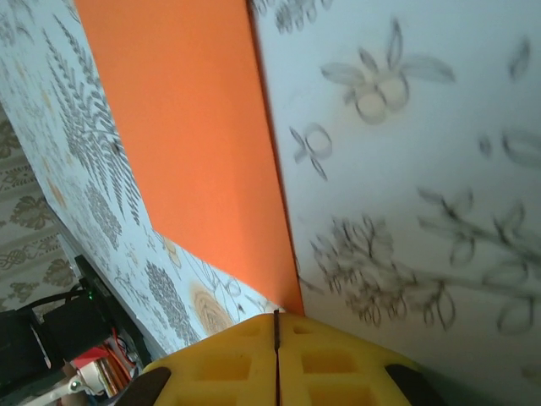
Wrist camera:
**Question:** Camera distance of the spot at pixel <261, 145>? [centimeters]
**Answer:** 7.0 centimeters from the camera.

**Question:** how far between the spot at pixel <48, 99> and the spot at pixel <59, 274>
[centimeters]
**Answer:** Roughly 57.2 centimeters in a straight line.

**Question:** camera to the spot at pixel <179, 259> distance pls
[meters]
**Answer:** Close to 0.144 meters.

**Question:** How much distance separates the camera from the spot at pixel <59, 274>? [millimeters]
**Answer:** Close to 663 millimeters.

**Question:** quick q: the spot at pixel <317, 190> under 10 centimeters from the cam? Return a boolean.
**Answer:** true

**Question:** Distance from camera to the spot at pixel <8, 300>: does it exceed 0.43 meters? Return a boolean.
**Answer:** true

